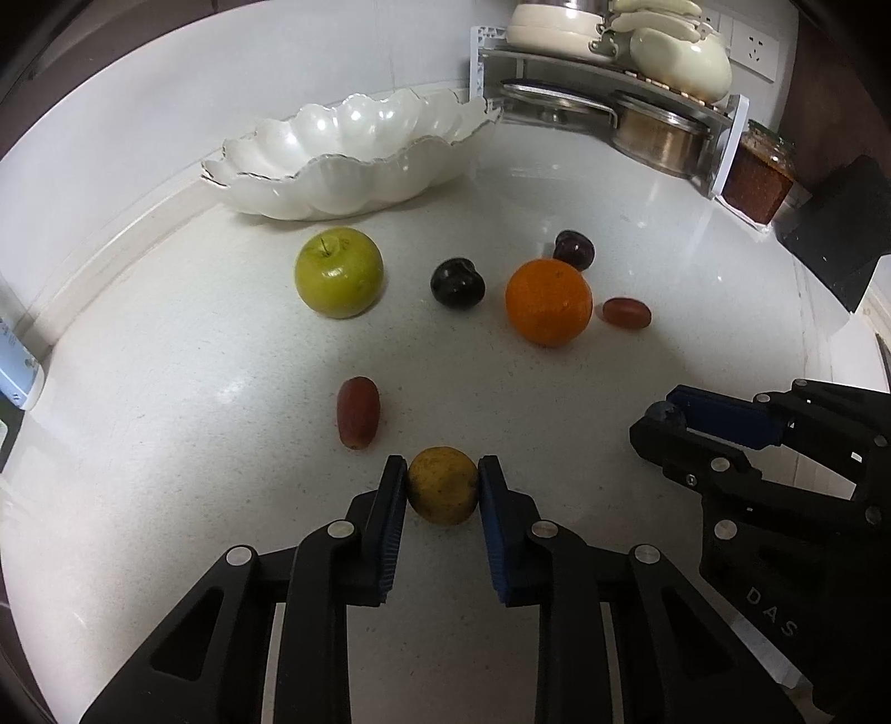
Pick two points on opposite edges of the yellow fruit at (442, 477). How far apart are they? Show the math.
Real size ≈ 2.7 cm
Edge pixels: (442, 446), (442, 526)
Apparent size = 526 - 446 = 80 px
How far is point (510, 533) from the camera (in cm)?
7.6
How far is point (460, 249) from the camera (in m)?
0.219
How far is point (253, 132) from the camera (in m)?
0.292
